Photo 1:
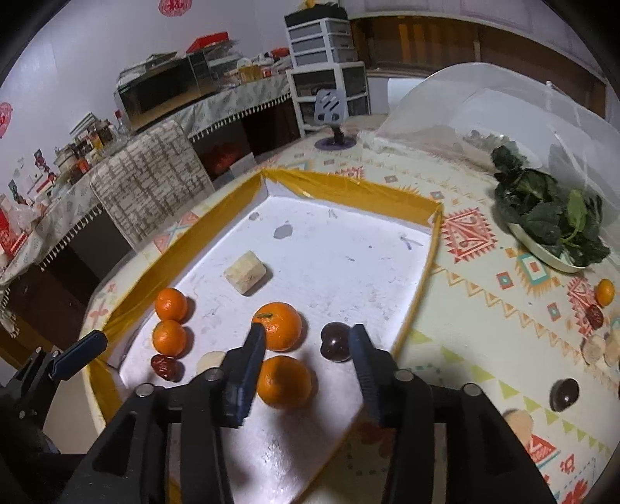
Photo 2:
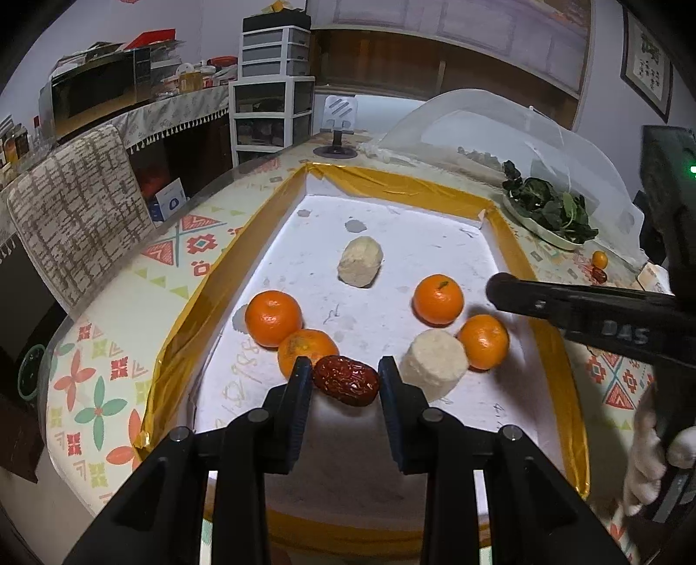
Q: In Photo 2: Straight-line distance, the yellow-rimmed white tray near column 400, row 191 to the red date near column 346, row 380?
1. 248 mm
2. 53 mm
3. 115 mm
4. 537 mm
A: 1. 248 mm
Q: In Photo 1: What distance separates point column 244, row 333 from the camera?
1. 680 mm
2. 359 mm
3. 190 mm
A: 3. 190 mm
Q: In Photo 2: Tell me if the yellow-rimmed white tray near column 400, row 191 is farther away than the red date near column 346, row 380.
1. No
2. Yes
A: 2. Yes
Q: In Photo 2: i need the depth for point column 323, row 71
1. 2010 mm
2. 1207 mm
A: 2. 1207 mm
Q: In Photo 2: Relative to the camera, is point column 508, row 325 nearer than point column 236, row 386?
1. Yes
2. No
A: 2. No
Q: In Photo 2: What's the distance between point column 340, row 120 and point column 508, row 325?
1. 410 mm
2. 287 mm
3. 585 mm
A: 1. 410 mm
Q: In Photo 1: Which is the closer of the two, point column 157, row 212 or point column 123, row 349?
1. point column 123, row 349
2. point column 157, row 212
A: 1. point column 123, row 349
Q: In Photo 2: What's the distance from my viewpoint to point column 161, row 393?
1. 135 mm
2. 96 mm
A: 2. 96 mm
